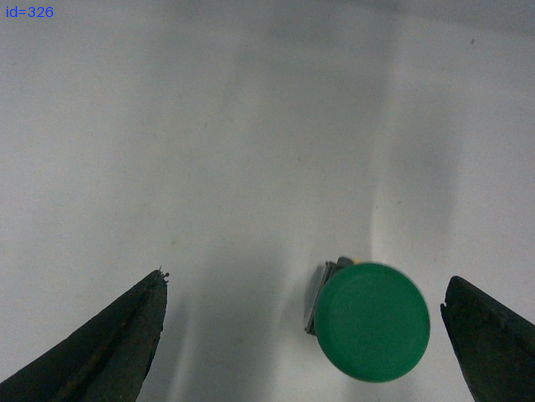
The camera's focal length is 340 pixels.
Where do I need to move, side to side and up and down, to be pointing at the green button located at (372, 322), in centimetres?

2.3 right / 1.5 down

